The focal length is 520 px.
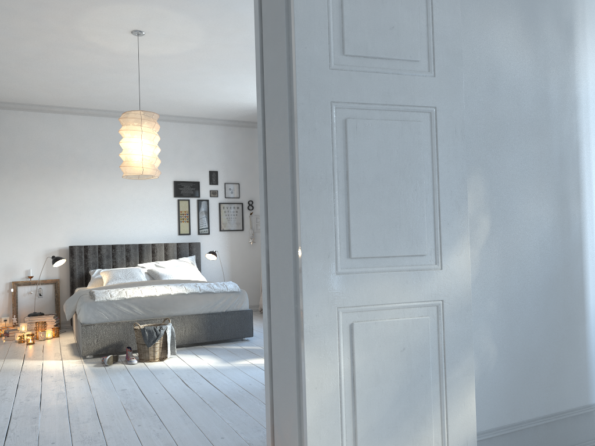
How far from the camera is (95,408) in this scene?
3.23 metres

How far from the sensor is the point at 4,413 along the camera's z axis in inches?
125

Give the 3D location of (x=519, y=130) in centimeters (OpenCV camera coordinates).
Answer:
(100, -46, 233)

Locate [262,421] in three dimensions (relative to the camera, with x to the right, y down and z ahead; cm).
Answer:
(-19, 106, 290)

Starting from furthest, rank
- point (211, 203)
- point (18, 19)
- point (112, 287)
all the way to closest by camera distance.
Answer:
point (211, 203) → point (112, 287) → point (18, 19)

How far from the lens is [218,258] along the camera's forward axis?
24.5 feet

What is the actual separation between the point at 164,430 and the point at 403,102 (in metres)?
2.12

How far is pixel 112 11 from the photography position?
3965mm

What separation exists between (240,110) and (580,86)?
5070 millimetres

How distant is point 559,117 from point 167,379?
3.13 m

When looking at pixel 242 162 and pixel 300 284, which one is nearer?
pixel 300 284

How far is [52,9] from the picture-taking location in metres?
3.90

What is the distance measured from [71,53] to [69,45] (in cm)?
19

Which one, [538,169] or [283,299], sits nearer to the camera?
[283,299]

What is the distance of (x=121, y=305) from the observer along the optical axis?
4.78m

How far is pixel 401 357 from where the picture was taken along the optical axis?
6.06 feet

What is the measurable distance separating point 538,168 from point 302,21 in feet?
4.33

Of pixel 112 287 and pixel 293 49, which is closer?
pixel 293 49

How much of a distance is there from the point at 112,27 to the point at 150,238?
3.37m

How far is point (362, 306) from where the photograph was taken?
1814 mm

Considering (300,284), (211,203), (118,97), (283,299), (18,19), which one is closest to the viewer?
(300,284)

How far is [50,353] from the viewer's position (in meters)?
4.96

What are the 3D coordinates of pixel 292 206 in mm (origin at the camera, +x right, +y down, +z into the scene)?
(-18, -92, 1829)
